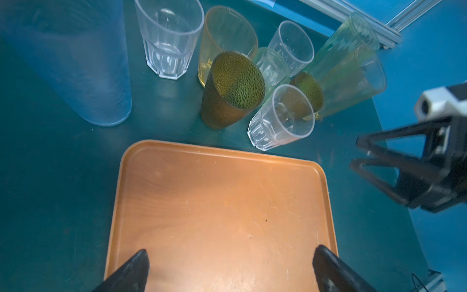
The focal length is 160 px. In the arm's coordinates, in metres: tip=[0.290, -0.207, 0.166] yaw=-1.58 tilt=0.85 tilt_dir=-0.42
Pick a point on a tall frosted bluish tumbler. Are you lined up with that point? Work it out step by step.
Tall frosted bluish tumbler: pixel (67, 35)
Going straight down, the gripper lands at: (183, 231)
Offset right in the picture ≈ -0.102 m
Offset up in the picture ≈ 0.120 m
Picture right, in the arm's axes = (cos(yaw), sin(yaw)) = (cos(-1.58), sin(-1.58)) = (-0.009, -1.000)
Picture up, in the arm's axes = (-sin(yaw), cos(yaw)) = (1.000, -0.009)
Move = offset right · picture right + offset up · picture up = -0.102 · (-0.009, -1.000) + 0.120 · (1.000, -0.009) = (0.121, 0.101) m
Target = tip + move = (0.290, -0.207) + (0.121, 0.101) = (0.411, -0.106) m
Distance to move = √(0.121² + 0.101²) = 0.158 m
Lined up (within 0.02 m)? 0.158 ≥ 0.02, so no
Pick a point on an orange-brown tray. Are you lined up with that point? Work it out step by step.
Orange-brown tray: pixel (227, 215)
Going straight down, the gripper lands at: (183, 231)
Offset right in the picture ≈ 0.066 m
Offset up in the picture ≈ 0.019 m
Picture right, in the arm's axes = (cos(yaw), sin(yaw)) = (cos(-1.58), sin(-1.58)) = (-0.009, -1.000)
Picture up, in the arm's axes = (-sin(yaw), cos(yaw)) = (1.000, -0.009)
Move = offset right · picture right + offset up · picture up = 0.066 · (-0.009, -1.000) + 0.019 · (1.000, -0.009) = (0.018, -0.066) m
Target = tip + move = (0.290, -0.207) + (0.018, -0.066) = (0.308, -0.273) m
Distance to move = √(0.018² + (-0.066)²) = 0.068 m
Lined up (within 0.02 m)? 0.068 ≥ 0.02, so no
